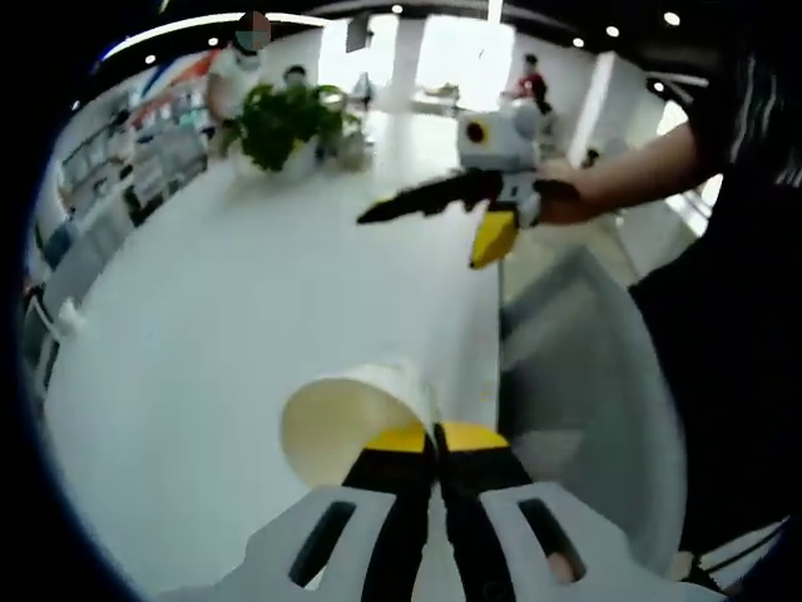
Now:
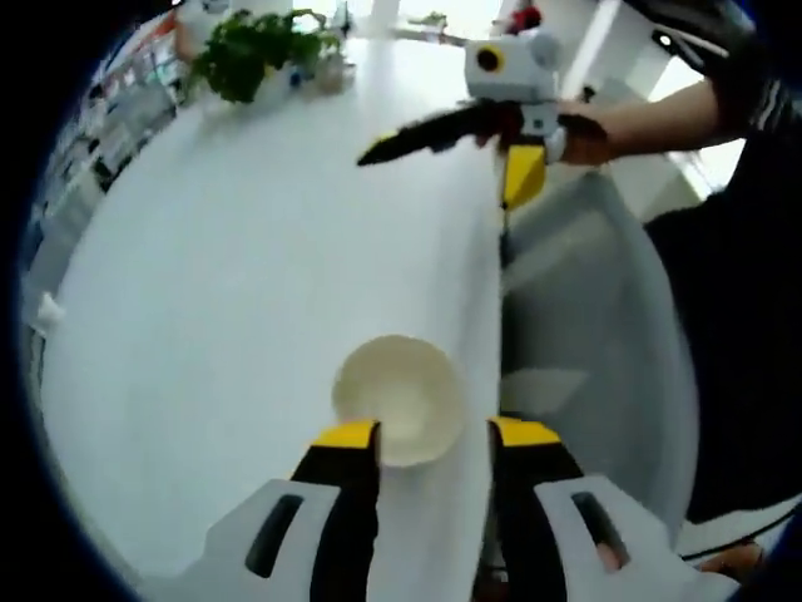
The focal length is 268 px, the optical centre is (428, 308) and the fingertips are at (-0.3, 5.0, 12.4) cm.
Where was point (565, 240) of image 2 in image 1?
[556, 308]
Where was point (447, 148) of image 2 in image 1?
[438, 212]
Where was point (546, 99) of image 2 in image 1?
[525, 168]
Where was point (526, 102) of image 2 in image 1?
[508, 171]
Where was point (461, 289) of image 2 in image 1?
[461, 352]
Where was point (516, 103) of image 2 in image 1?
[499, 172]
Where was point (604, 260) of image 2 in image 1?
[591, 324]
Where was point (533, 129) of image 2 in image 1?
[509, 196]
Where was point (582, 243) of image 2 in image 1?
[571, 311]
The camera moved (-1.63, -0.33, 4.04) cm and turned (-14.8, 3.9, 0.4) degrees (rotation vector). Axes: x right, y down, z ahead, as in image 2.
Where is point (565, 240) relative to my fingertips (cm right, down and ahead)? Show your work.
In image 1: (556, 308)
Lens distortion: too large to triangulate
Depth ≈ 28.0 cm
Right of the camera ≈ 16.3 cm
Down from the camera ≈ -8.1 cm
From the fingertips = (right, down, depth) - fingertips = (16.3, -8.1, 28.0) - (-0.3, 5.0, 12.4) = (16.6, -13.1, 15.6) cm
Would the fingertips close on that exact spot? no
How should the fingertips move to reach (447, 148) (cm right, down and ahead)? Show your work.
In image 1: (438, 212)
Lens distortion: too large to triangulate
Depth ≈ 22.3 cm
Right of the camera ≈ 1.9 cm
Down from the camera ≈ -15.3 cm
From the fingertips = (right, down, depth) - fingertips = (1.9, -15.3, 22.3) - (-0.3, 5.0, 12.4) = (2.2, -20.3, 9.9) cm
Would the fingertips close on that exact spot? no
